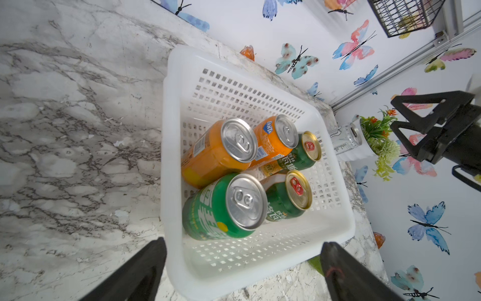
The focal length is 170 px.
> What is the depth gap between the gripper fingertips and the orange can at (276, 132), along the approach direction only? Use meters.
0.171 m
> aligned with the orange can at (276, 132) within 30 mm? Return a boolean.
false
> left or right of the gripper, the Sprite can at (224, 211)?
left
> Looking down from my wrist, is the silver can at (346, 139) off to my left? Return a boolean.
false
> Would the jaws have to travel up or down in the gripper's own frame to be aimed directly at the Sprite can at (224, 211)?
down
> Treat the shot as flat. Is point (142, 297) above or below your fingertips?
below
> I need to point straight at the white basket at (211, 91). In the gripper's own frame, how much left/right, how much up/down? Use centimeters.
left by 5.1 cm and up by 4.8 cm
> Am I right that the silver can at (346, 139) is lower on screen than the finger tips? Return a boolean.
false
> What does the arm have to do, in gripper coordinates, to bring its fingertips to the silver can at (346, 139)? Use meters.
right by 0.230 m, down by 0.055 m and forward by 0.285 m
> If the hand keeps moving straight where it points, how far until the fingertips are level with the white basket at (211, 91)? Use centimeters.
22.6 cm
